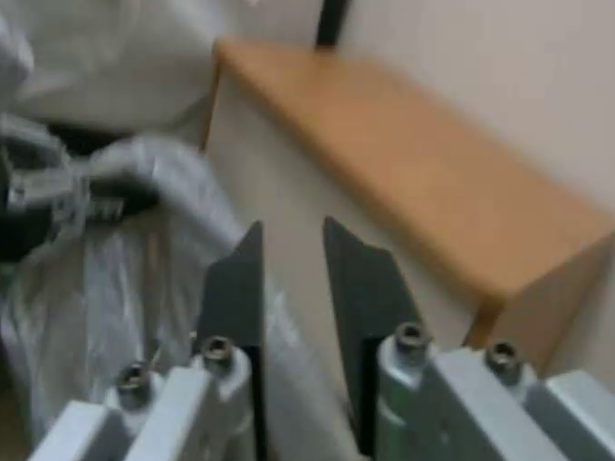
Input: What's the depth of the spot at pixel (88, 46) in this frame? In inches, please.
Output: 17.5 in
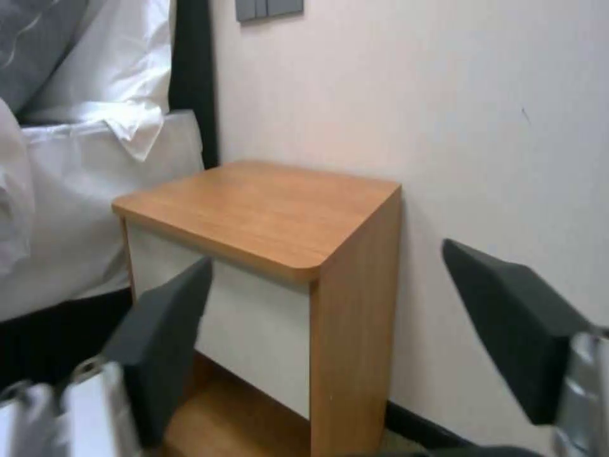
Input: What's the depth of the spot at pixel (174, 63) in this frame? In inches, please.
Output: 28.0 in
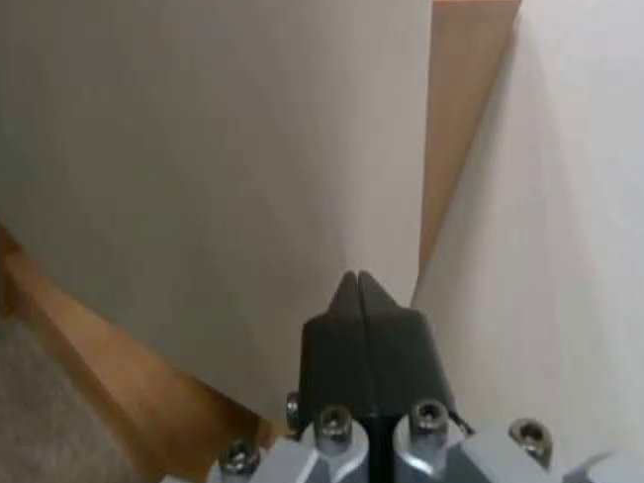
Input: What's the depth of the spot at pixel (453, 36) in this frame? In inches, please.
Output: 14.4 in
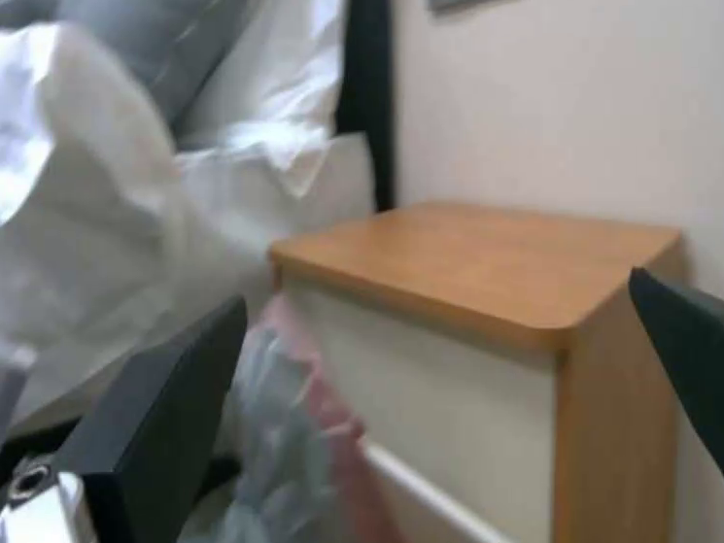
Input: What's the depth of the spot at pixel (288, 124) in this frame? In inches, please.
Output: 28.9 in
